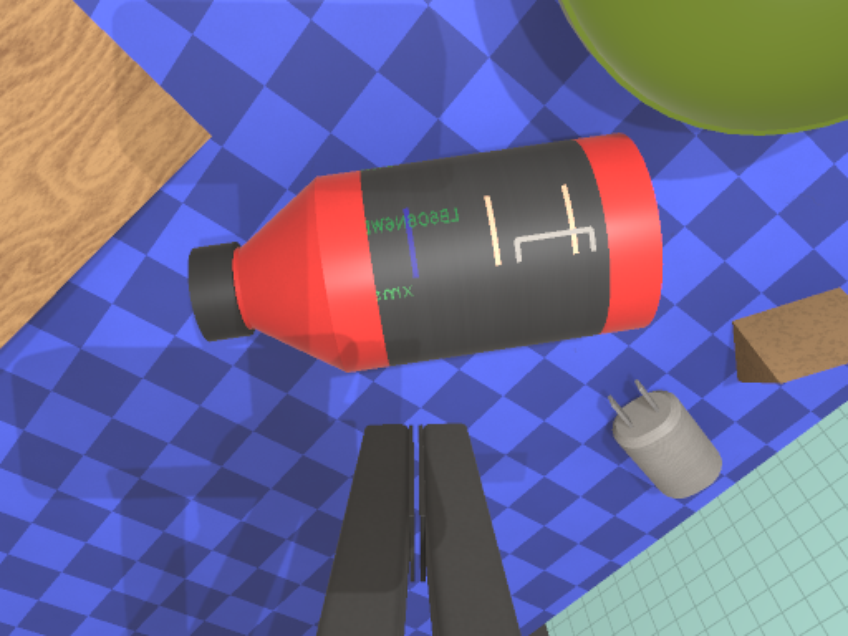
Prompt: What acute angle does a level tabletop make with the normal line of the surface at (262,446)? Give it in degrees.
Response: 90 deg.

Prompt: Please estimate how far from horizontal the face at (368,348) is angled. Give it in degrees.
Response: 17 deg.

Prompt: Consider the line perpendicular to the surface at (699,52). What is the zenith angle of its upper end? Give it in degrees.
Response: 48 deg.

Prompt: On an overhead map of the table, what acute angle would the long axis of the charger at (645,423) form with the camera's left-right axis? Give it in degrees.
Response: 53 deg.

